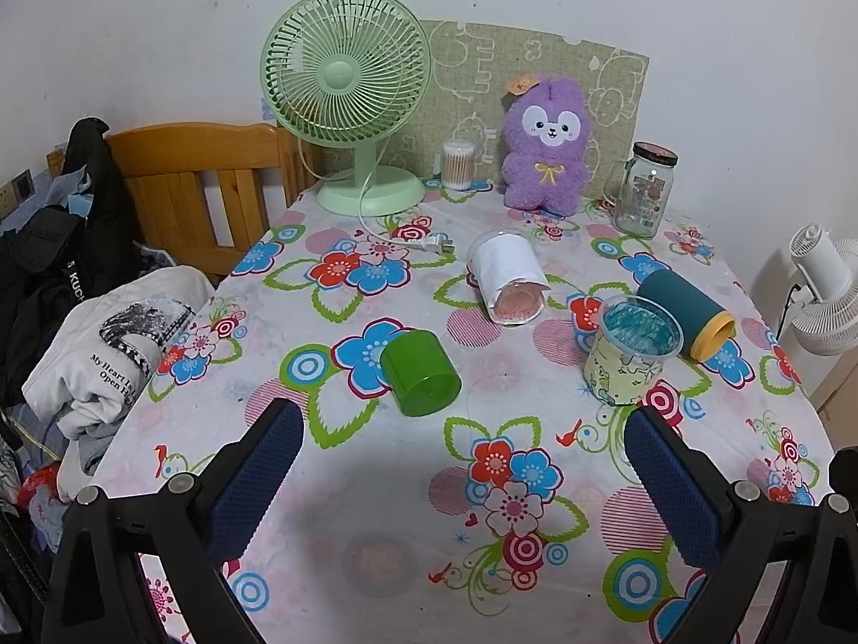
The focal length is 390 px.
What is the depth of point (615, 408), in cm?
31.2
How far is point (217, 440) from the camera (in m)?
0.250
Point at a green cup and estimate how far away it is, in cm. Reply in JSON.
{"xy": [423, 379], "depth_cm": 26.9}
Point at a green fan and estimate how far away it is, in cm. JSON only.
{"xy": [347, 69], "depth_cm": 38.7}
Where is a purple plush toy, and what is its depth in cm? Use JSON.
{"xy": [546, 131], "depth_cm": 54.9}
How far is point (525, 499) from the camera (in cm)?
24.4
